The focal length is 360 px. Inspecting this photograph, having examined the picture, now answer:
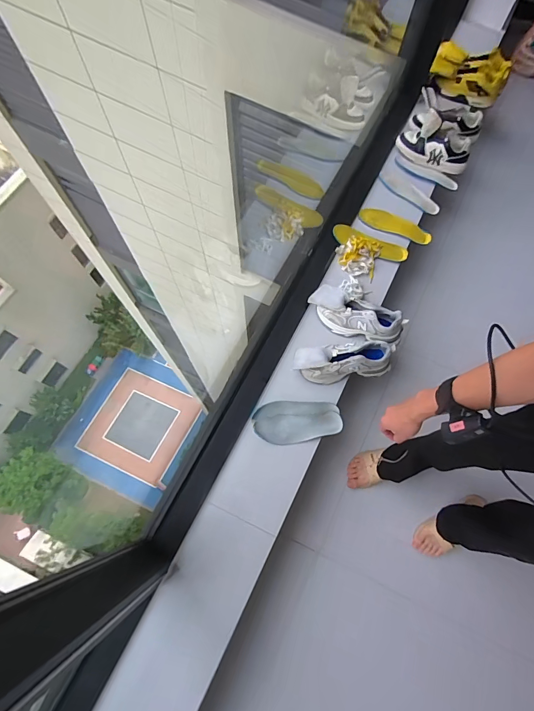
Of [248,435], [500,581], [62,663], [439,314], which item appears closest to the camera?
[62,663]

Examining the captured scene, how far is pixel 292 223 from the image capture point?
126.3 centimetres

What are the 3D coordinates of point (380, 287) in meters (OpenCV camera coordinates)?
(0.396, -0.228, 1.201)

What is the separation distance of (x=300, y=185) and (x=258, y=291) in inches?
20.49

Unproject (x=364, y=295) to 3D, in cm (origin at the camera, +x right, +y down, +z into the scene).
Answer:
(33.2, -19.5, 117.8)

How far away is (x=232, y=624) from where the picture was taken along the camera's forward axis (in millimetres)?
873

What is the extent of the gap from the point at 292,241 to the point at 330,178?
32.9 cm

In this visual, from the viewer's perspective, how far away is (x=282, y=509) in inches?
38.56

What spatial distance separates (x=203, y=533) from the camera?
0.972 m

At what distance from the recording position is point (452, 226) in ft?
4.605

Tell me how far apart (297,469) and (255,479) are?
12.2 cm

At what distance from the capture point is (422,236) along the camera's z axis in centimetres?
124.9

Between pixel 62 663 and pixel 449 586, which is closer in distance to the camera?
pixel 62 663

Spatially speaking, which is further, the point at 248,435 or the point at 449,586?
the point at 449,586

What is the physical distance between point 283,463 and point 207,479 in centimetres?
21.8

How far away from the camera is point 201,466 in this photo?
3.289 feet

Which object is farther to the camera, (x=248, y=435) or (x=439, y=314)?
(x=439, y=314)

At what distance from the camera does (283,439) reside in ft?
3.386

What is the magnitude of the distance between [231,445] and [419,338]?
98.1 cm

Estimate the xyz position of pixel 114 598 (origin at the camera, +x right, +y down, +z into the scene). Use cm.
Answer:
(-24.9, 40.7, 59.5)

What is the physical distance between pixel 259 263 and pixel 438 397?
2.650 ft

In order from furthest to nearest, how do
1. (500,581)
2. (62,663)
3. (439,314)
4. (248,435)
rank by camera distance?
(439,314), (500,581), (248,435), (62,663)

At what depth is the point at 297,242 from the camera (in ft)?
4.026
